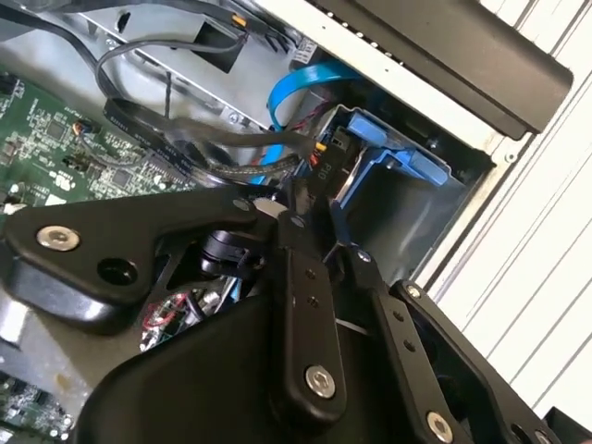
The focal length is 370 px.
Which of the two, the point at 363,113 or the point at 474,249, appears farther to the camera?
the point at 474,249

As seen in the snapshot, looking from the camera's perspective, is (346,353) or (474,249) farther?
(474,249)

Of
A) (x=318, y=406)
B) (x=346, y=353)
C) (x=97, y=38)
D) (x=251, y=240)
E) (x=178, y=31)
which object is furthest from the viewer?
(x=97, y=38)

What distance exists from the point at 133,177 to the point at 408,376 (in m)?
0.28

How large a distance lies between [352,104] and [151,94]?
19.5cm

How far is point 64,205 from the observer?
0.249 feet

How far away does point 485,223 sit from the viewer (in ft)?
1.05

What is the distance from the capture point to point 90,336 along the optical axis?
67mm

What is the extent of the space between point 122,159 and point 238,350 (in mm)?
262

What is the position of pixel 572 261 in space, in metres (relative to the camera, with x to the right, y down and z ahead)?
(0.251, 0.037, 0.328)

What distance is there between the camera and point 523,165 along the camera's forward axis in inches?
12.15

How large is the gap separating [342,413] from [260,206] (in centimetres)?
7.4

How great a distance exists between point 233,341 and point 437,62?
0.13 meters

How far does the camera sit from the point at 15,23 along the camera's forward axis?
0.22m

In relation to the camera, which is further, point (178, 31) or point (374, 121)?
point (178, 31)

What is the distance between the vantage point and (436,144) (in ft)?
0.52

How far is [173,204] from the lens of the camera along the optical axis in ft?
0.31

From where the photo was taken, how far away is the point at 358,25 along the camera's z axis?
13.5cm

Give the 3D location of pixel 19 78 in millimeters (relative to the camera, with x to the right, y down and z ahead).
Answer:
(-211, -109, 278)

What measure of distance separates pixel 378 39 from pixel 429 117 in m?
0.04

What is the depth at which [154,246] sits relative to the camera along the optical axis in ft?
0.26

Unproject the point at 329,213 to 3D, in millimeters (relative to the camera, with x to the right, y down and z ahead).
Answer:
(14, -3, 147)

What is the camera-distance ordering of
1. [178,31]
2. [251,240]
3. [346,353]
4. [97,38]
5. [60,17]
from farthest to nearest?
[97,38]
[60,17]
[178,31]
[251,240]
[346,353]
